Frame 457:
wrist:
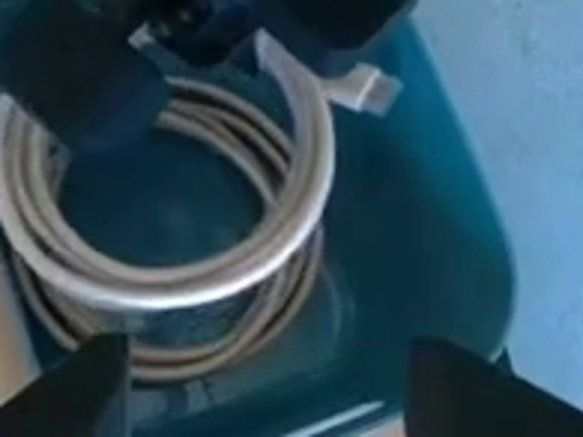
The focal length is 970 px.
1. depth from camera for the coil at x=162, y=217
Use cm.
around 46.5 centimeters
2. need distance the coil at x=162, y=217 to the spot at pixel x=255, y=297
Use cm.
around 5.9 centimeters
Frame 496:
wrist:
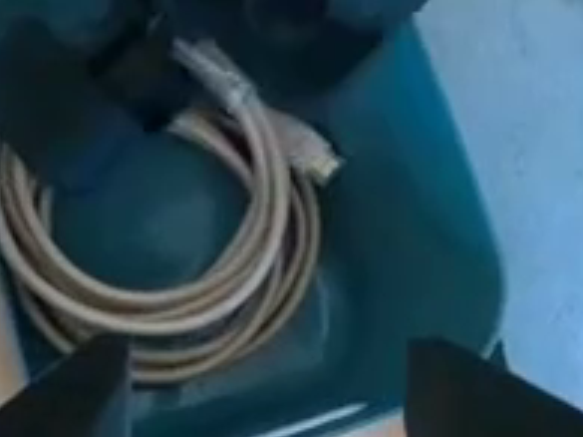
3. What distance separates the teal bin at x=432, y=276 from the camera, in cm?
around 41.2 centimeters
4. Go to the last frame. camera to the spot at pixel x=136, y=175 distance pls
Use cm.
around 46.6 centimeters
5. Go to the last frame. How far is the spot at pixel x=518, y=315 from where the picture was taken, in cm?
around 150.5 centimeters
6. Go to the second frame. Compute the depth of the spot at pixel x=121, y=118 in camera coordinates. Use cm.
around 32.5 centimeters
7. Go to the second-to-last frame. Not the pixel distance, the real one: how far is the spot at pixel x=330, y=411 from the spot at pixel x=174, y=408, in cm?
around 7.6 centimeters
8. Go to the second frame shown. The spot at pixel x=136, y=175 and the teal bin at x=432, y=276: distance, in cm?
around 15.1 centimeters
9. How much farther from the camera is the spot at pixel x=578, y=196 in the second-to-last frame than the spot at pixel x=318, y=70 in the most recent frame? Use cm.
130.2 centimeters
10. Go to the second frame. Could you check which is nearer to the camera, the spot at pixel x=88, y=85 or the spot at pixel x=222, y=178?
the spot at pixel x=88, y=85
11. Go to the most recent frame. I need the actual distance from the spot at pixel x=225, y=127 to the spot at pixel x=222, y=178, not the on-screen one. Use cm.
around 2.7 centimeters
